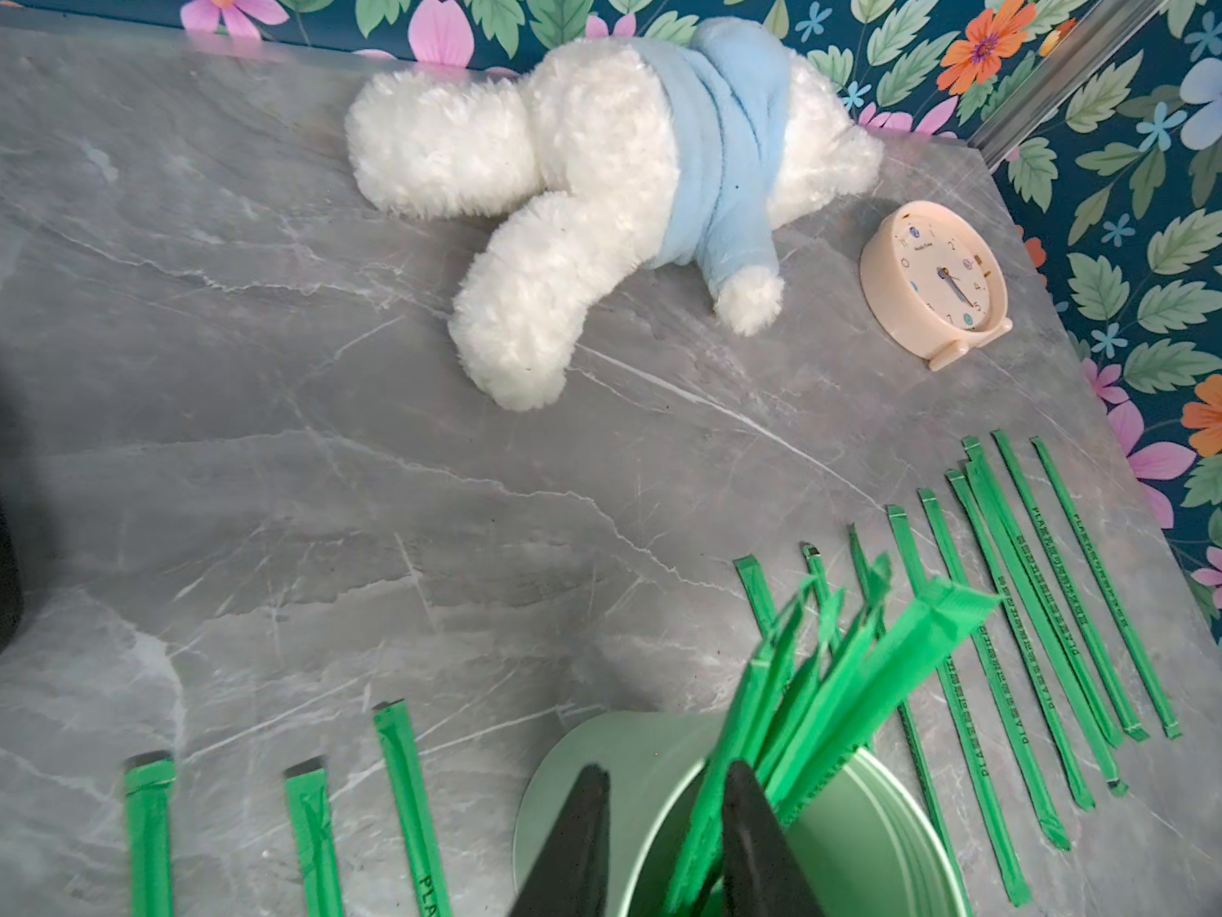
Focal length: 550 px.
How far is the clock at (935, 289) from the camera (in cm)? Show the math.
True span ≈ 12.4 cm
Edge pixels: (893, 213), (970, 350)
Span in pixels = sqrt((970 - 893)^2 + (350 - 213)^2) = 157 px
Depth = focal length * true span / span in pixels = 550 * 12.4 / 157 = 43.4 cm
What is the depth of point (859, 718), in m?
0.13
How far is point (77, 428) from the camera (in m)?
0.24
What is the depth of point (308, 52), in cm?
34.3
